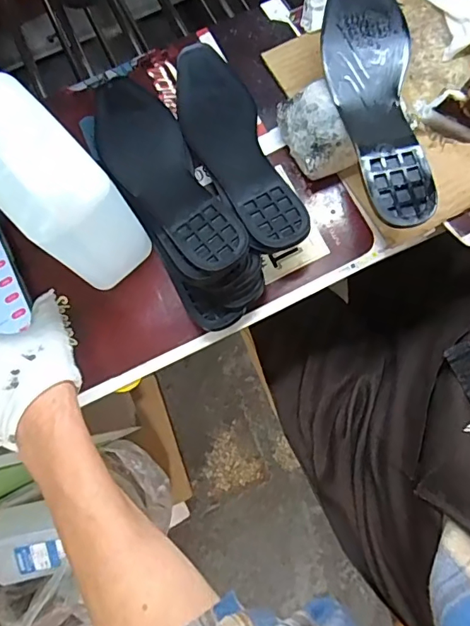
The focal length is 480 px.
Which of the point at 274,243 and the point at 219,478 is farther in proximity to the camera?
the point at 219,478

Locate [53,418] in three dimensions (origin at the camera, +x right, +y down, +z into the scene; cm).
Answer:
(-12.9, 7.2, 36.5)

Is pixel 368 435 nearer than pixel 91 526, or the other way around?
pixel 91 526

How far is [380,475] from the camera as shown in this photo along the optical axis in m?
0.470

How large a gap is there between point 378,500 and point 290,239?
0.250 m

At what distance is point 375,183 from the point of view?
1.259ft

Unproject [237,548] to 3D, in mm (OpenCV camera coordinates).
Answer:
(8, 508, 1177)

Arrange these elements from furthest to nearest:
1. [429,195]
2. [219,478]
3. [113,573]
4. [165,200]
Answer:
[219,478] → [165,200] → [429,195] → [113,573]

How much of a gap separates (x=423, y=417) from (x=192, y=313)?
217 millimetres

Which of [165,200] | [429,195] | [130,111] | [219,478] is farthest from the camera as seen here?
[219,478]

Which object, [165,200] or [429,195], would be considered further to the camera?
[165,200]

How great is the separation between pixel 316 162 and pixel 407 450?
26.4 centimetres

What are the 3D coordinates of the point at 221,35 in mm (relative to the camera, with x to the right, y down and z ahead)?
(-15, -320, 512)

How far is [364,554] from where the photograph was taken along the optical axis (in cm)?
47.9

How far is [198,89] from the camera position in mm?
494

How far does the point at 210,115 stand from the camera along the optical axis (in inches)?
19.07

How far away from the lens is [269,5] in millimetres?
512

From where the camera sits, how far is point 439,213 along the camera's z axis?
0.446m

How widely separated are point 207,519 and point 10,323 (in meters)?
0.865

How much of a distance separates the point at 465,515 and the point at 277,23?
508mm

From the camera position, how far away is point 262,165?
450 millimetres

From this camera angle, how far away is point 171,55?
0.514 meters

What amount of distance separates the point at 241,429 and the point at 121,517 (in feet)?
2.856
